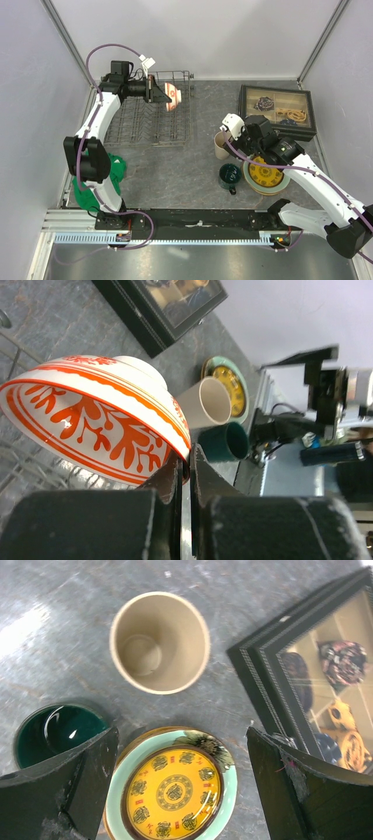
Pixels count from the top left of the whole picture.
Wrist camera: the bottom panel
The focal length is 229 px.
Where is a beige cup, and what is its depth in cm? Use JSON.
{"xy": [158, 642], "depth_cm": 31.3}
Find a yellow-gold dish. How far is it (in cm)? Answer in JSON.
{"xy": [175, 794], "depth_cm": 33.0}
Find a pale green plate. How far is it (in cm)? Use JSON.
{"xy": [228, 779], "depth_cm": 34.9}
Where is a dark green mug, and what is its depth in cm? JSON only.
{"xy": [55, 731], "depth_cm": 28.0}
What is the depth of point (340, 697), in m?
0.379
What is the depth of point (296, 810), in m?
0.084
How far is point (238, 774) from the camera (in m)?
0.396
